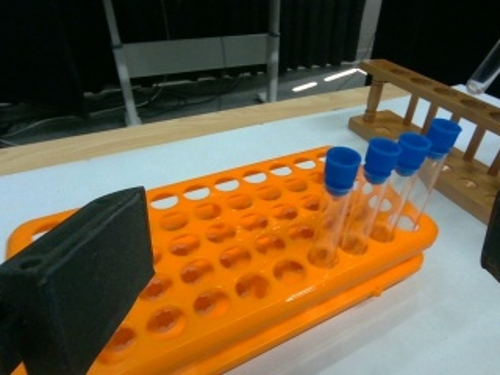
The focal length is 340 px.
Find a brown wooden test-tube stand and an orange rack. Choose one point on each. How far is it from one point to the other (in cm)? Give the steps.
Brown wooden test-tube stand: at (471, 180), depth ~ 33.3 cm
Orange rack: at (236, 292), depth ~ 17.5 cm
Difference in the image plane ~ 21.8 cm
Depth difference = 33.3 - 17.5 = 15.8 cm
Distance = sqrt(difference in the image plane**2 + depth difference**2) = sqrt(21.8**2 + 15.8**2) = 26.9 cm
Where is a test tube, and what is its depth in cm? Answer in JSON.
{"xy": [342, 158], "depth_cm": 15.9}
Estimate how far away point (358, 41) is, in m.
2.619
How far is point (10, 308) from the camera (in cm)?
5.4
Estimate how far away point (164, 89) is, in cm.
205.8
